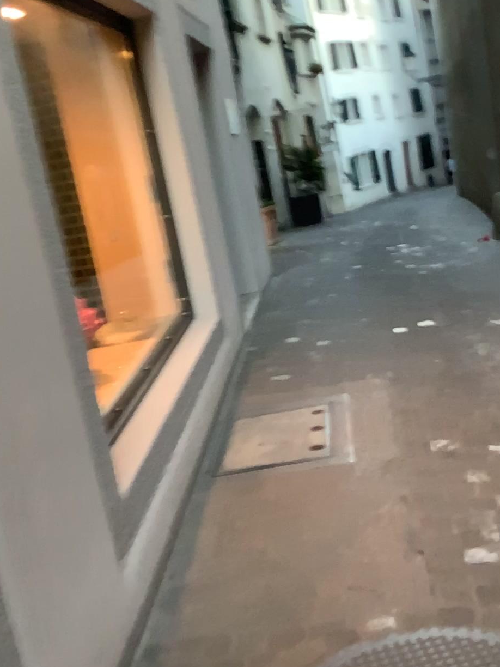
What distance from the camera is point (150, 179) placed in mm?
4691

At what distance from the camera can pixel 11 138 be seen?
2.05m

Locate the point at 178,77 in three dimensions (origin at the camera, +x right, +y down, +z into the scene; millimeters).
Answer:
(-401, -1442, 4787)

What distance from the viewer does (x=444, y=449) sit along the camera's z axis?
347cm

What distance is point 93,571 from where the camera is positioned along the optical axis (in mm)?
2217

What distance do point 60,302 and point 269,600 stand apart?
108 centimetres

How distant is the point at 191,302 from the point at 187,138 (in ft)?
3.04

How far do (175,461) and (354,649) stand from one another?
3.76ft

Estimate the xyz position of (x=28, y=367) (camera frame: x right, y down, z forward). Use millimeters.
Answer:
(-507, 75, 2013)

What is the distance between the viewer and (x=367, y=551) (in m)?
2.80

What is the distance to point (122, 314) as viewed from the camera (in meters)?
4.30

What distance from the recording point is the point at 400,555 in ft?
8.98

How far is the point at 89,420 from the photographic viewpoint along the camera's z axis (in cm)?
237

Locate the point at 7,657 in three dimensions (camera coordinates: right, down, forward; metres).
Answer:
(-0.46, 0.61, 1.72)

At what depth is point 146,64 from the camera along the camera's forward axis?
4.45m
